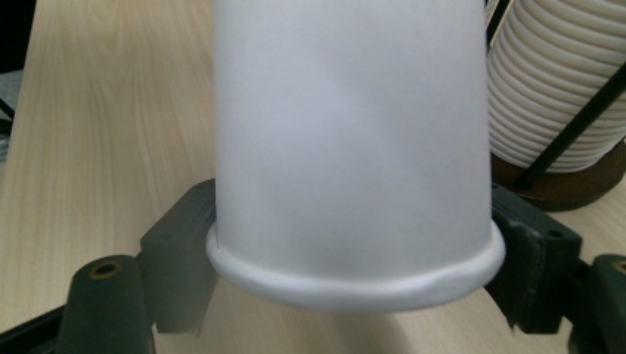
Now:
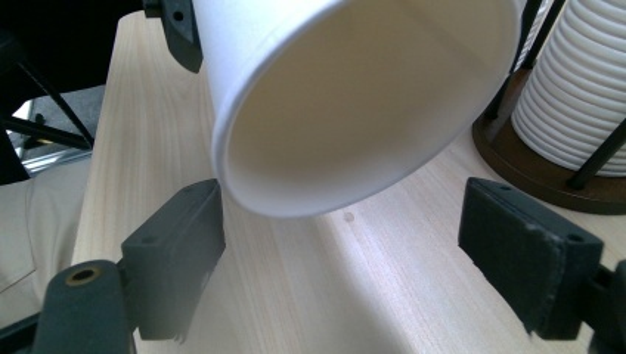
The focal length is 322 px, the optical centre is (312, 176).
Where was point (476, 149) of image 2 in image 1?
hidden
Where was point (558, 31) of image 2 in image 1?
[509, 25]
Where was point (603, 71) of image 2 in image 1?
[550, 71]
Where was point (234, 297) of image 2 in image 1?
hidden
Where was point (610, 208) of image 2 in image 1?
[555, 207]
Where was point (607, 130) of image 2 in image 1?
[555, 130]
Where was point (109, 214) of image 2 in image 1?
[25, 237]
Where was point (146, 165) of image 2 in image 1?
[71, 176]
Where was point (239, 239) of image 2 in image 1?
hidden
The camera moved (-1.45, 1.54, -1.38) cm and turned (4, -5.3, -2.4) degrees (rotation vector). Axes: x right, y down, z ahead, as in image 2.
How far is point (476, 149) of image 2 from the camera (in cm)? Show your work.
Same point in image 1: hidden, so can't triangulate
Estimated depth ≈ 20.6 cm
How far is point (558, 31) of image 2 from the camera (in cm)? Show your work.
Same point in image 1: (509, 25)
Lens distortion: small
Corrected for the turn = (509, 25) rotated by (-4, 5.3, 2.4) degrees = (552, 52)
Shift in y = 52 − 31 = 21 px
Pixels from centre = 52 − 176 = -124 px
Depth = (focal length × move down − pixels from centre × move ahead) / shift = (322 × 1.54 − (-124) × (-1.38)) / 21 = (495.88 − 171.12) / 21 = 324.76 / 21 = 15.5 cm
